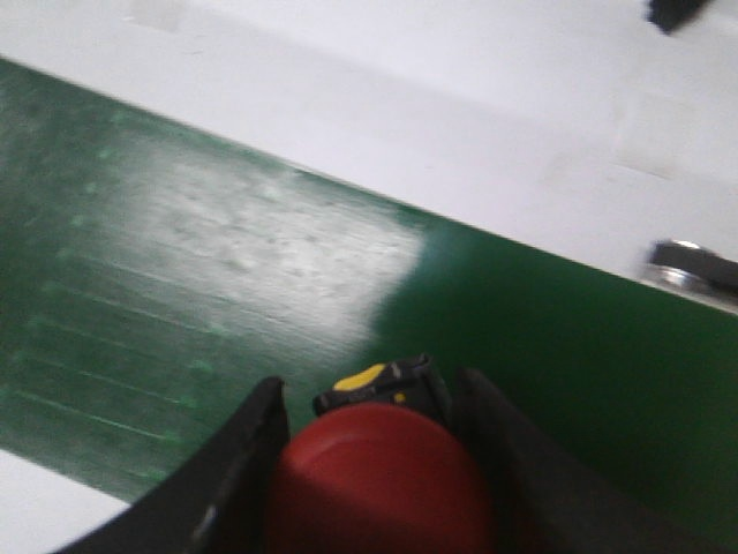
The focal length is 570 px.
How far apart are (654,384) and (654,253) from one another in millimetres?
65

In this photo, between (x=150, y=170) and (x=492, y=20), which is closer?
(x=150, y=170)

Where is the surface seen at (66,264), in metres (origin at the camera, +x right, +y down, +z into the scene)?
(-0.124, 0.000, 0.238)

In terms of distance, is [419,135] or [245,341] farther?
[419,135]

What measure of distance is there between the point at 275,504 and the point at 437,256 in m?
0.148

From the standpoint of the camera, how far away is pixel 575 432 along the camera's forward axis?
0.217 metres

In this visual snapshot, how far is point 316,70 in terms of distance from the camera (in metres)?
0.312

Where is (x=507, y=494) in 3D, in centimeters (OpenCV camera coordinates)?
(2.0, 3.2, 7.9)

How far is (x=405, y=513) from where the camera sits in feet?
0.285

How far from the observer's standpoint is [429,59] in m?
0.308

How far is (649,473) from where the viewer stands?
0.214 m

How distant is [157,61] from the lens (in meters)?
0.318

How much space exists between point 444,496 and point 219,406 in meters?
0.159

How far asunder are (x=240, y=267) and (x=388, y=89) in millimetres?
137

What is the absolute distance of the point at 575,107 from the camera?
0.982 feet

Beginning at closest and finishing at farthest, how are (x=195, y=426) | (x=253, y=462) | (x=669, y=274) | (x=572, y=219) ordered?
(x=253, y=462), (x=195, y=426), (x=669, y=274), (x=572, y=219)

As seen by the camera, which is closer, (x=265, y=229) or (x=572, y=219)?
(x=265, y=229)

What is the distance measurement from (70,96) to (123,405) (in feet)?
0.433

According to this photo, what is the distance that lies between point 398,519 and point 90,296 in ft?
0.632

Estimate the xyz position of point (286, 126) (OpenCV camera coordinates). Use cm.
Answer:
(-4.3, -7.5, 31.0)

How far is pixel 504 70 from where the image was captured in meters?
0.304

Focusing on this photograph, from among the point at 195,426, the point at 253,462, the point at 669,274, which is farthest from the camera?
the point at 669,274

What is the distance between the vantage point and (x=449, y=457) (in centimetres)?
9.1
